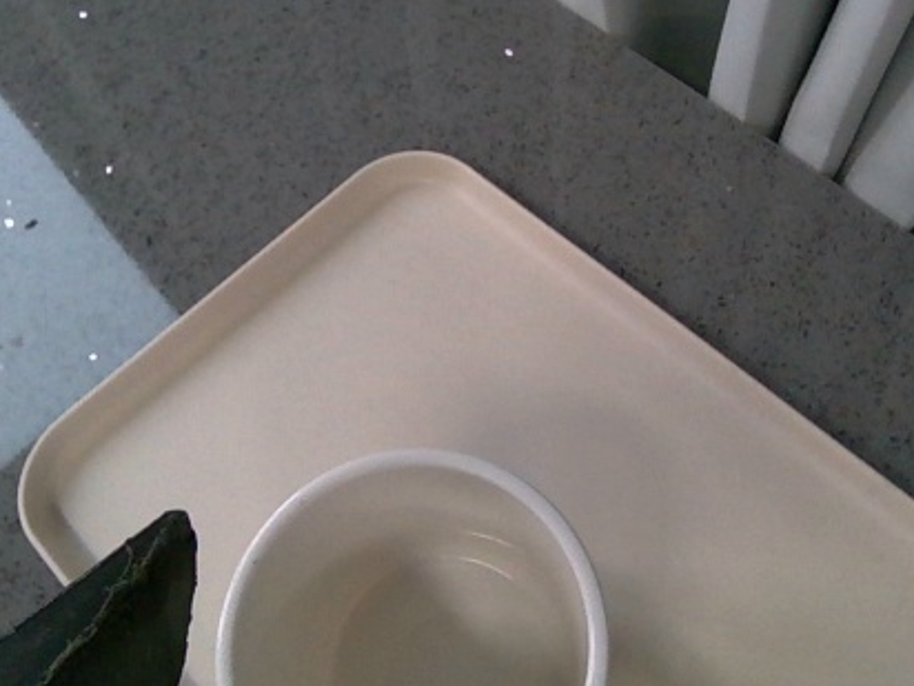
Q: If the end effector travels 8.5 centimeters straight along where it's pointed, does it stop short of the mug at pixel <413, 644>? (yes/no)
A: yes
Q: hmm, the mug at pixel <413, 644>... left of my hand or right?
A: My answer: left.
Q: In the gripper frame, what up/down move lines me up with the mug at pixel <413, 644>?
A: It's 16.4 centimeters down.
